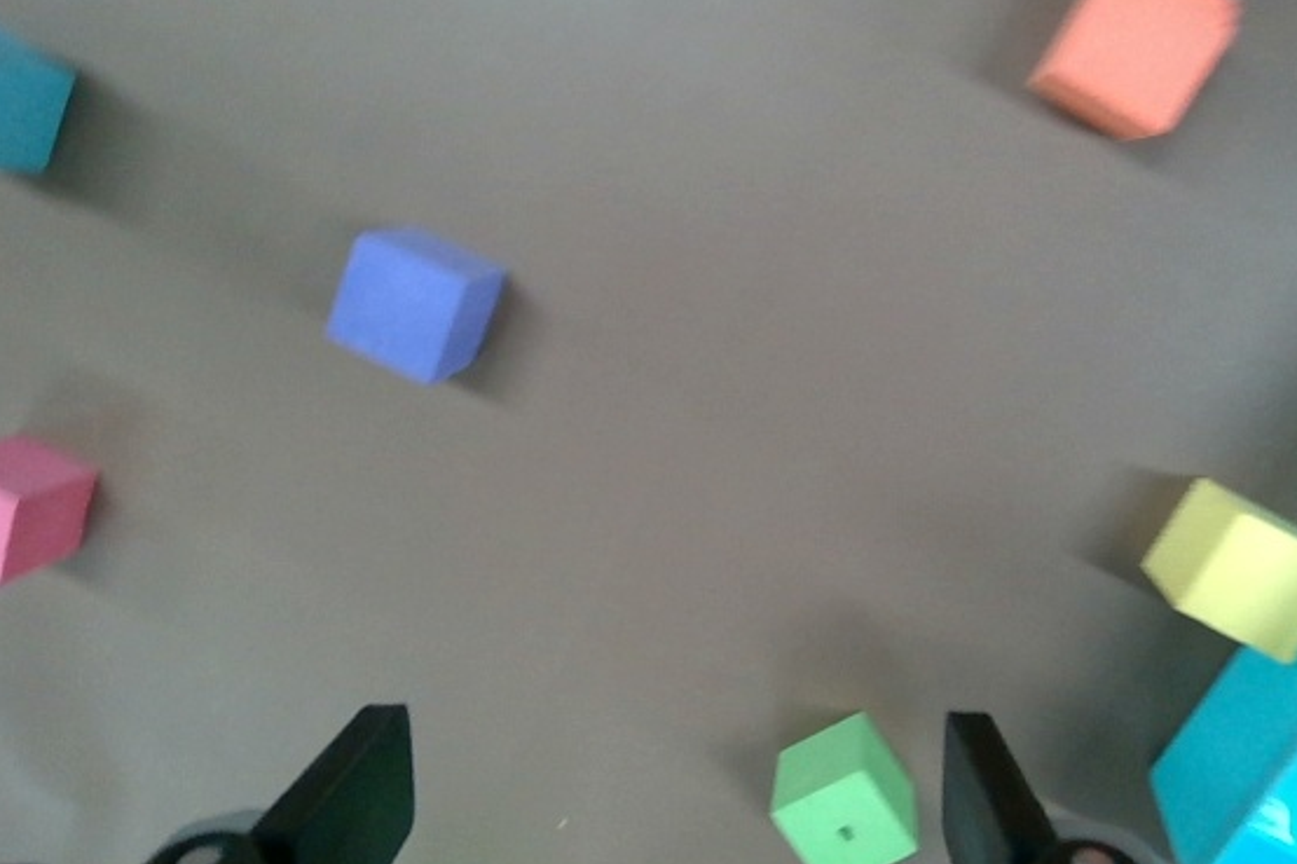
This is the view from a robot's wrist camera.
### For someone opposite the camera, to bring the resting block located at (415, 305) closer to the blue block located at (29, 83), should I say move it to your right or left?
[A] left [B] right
B

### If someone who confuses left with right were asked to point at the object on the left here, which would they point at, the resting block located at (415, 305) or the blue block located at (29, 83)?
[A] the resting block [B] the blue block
A

